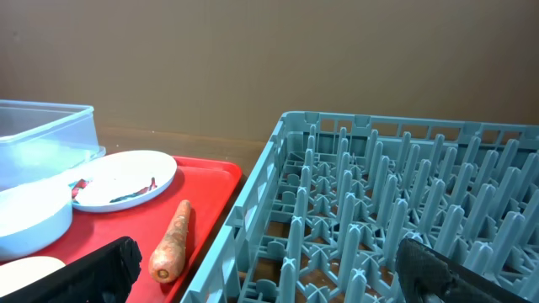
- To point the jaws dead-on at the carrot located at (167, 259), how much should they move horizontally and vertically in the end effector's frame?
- Left: 10.6 cm, down: 15.2 cm.
